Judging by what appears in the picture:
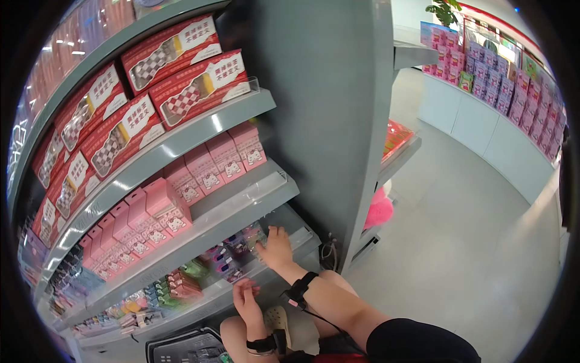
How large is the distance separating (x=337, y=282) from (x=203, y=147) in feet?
1.700

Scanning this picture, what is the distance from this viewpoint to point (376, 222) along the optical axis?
0.501 metres

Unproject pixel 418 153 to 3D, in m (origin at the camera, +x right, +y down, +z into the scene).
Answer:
(1.422, -0.358, 1.707)

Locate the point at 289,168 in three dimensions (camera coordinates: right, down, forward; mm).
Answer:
(-5, -63, 667)

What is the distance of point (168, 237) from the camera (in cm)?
41.4

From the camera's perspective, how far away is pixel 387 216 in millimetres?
509

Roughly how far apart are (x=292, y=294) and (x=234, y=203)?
0.923ft

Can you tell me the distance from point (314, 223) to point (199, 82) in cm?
66.2

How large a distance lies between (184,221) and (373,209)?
52.2cm

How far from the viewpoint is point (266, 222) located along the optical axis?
77.6 centimetres

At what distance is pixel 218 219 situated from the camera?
452 millimetres

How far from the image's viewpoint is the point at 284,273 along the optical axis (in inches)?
16.81

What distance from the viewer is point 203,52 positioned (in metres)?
0.260

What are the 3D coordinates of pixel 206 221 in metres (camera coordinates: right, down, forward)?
(-0.223, 0.093, 0.448)

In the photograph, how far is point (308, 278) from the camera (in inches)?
15.89

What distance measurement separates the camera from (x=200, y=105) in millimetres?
312
